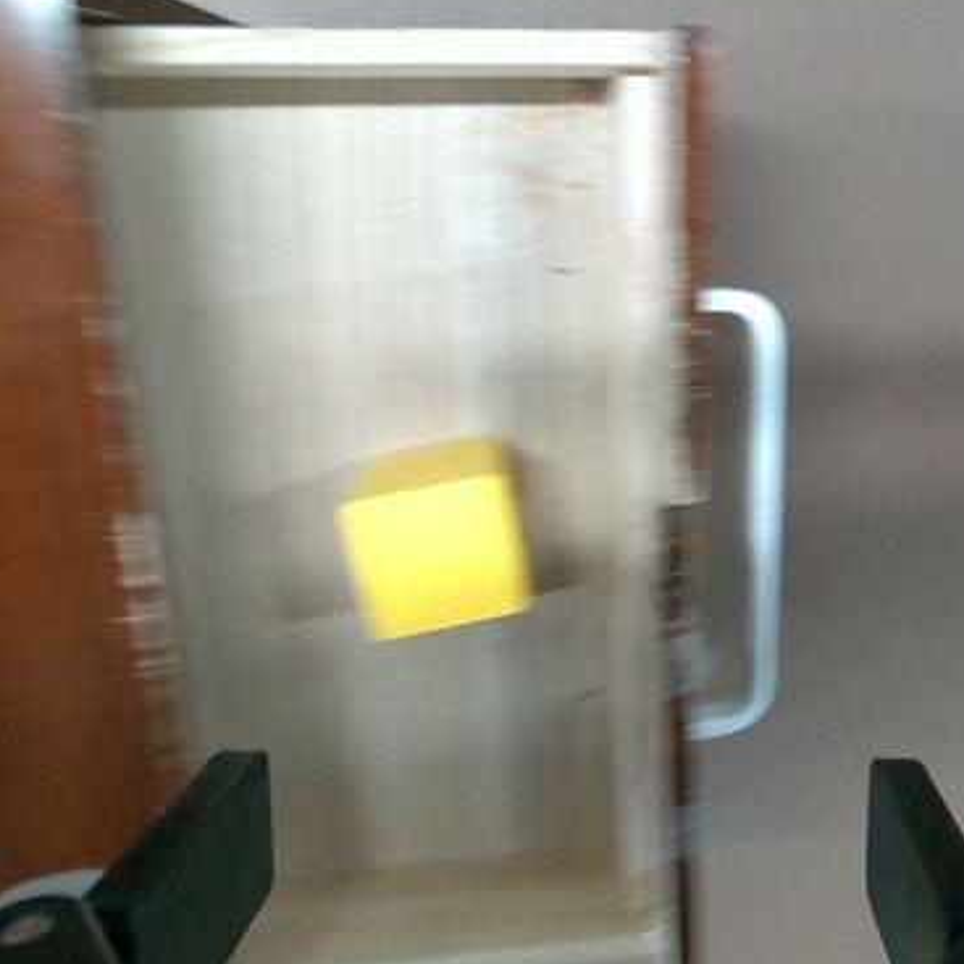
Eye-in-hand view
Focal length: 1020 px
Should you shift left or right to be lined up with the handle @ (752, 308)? Right.
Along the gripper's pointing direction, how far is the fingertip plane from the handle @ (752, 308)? 32.9cm.
